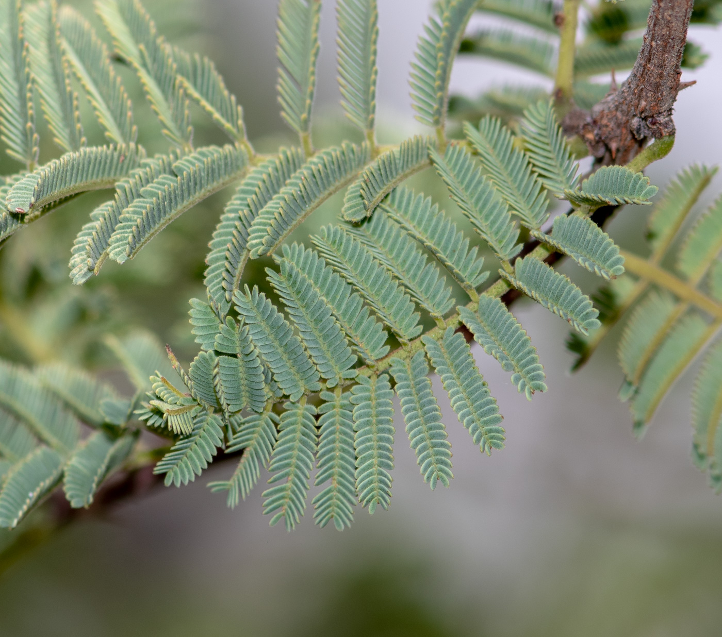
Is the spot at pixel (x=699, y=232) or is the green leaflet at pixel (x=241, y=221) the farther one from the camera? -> Looking at the spot at pixel (x=699, y=232) and the green leaflet at pixel (x=241, y=221), the one further back is the spot at pixel (x=699, y=232).
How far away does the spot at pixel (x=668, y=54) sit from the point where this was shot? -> Relative to the camera, the spot at pixel (x=668, y=54) sits at a depth of 11.7 centimeters.
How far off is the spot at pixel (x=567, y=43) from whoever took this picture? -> The spot at pixel (x=567, y=43) sits 15.4 centimeters from the camera.
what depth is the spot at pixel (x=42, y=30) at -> The picture puts the spot at pixel (x=42, y=30) at a depth of 13.3 centimeters.
